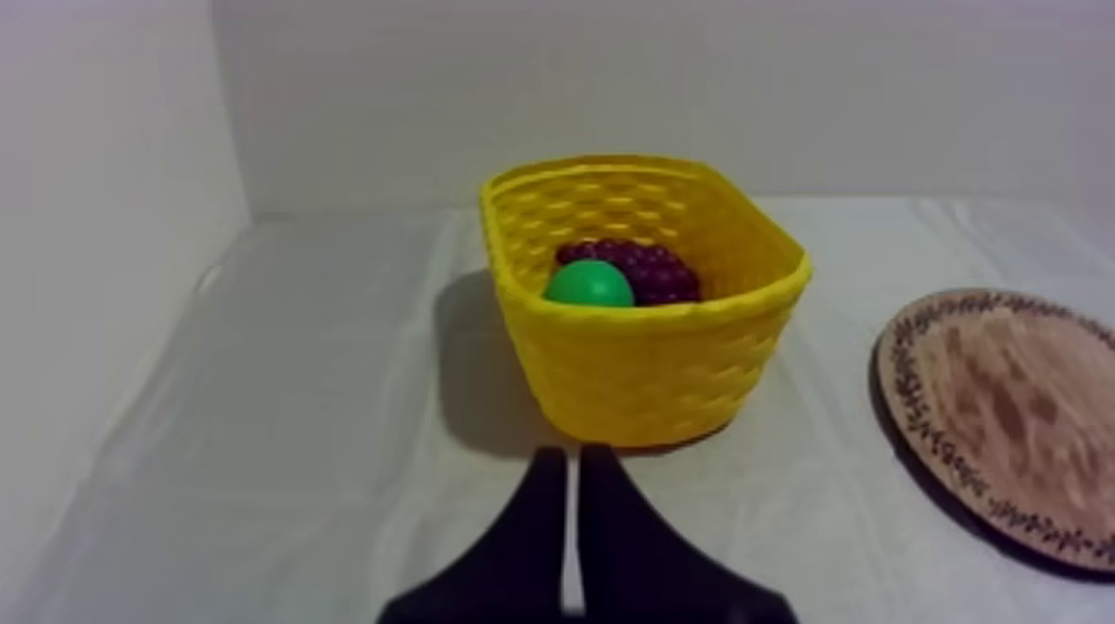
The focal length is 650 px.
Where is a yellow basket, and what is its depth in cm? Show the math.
Position in the image: (639, 374)
Edges: (503, 314), (808, 280)
Size in pixels = √((808 - 503)² + (314 - 280)²) = 307 px
Actual size ≈ 17.7 cm
Depth = focal length · actual size / size in pixels = 650 · 17.7 / 307 = 37.5 cm
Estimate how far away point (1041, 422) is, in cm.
37.7
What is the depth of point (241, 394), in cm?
47.2
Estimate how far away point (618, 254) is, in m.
0.511
